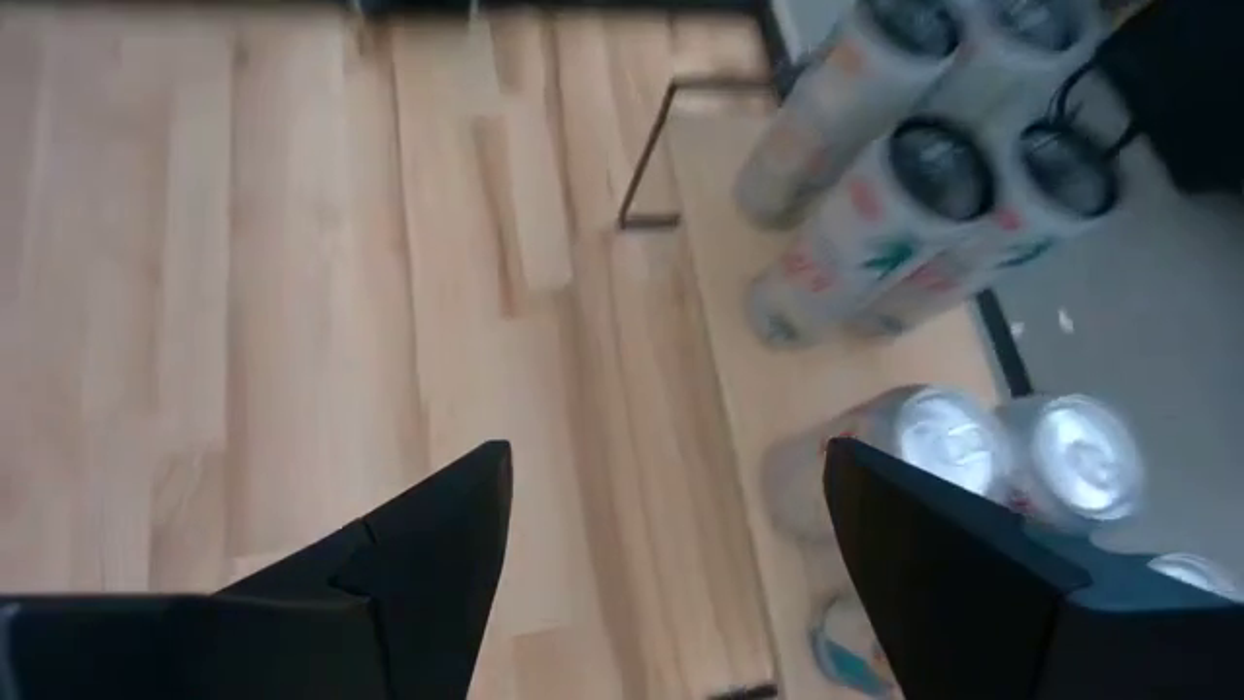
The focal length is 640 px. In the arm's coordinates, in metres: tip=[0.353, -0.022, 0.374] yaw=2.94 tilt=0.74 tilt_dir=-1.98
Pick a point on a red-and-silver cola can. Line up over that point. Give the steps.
Red-and-silver cola can: at (1060, 185)
Where the gripper would land: (532, 563)
Gap right in the image ≈ 0.209 m
Gap up in the image ≈ 0.152 m
Image right, in the arm's axes = (cos(yaw), sin(yaw)) = (cos(2.94), sin(2.94)) = (-0.980, 0.200)
Image up, in the arm's axes = (-sin(yaw), cos(yaw)) = (-0.200, -0.980)
Move = gap right × image right + gap up × image up = 0.209 × (-0.980, 0.200) + 0.152 × (-0.200, -0.980) = (-0.235, -0.107) m
New position = tip + move = (0.353, -0.022) + (-0.235, -0.107) = (0.118, -0.129) m
Distance to move = √((-0.235)² + (-0.107)²) = 0.258 m
Lined up before moving (within 0.02 m)? 0.258 ≥ 0.02, so no
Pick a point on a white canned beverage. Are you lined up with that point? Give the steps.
White canned beverage: at (908, 203)
Where the gripper would land: (532, 563)
Gap right in the image ≈ 0.130 m
Gap up in the image ≈ 0.133 m
Image right, in the arm's axes = (cos(yaw), sin(yaw)) = (cos(2.94), sin(2.94)) = (-0.980, 0.200)
Image up, in the arm's axes = (-sin(yaw), cos(yaw)) = (-0.200, -0.980)
Move = gap right × image right + gap up × image up = 0.130 × (-0.980, 0.200) + 0.133 × (-0.200, -0.980) = (-0.154, -0.104) m
New position = tip + move = (0.353, -0.022) + (-0.154, -0.104) = (0.199, -0.126) m
Distance to move = √((-0.154)² + (-0.104)²) = 0.186 m
Lined up (within 0.02 m)? 0.186 ≥ 0.02, so no
